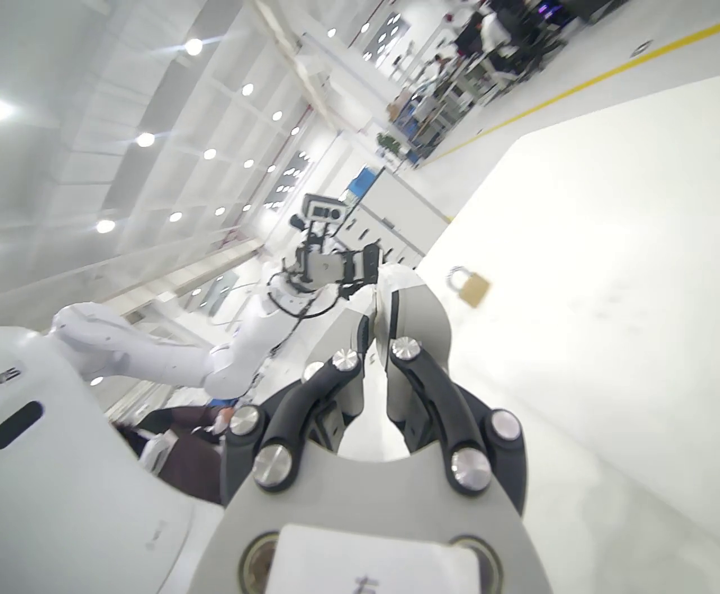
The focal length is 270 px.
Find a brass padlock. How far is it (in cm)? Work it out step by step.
Location: (476, 287)
Edge pixels: (459, 295), (474, 272)
Size in pixels = √((474 - 459)² + (295 - 272)²) = 27 px
Real size ≈ 4.0 cm
Distance = focal length × real size / size in pixels = 270 × 4.0 / 27 = 40.0 cm
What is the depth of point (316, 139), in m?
6.074
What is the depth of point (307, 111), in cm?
586.7
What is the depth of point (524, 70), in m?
3.941
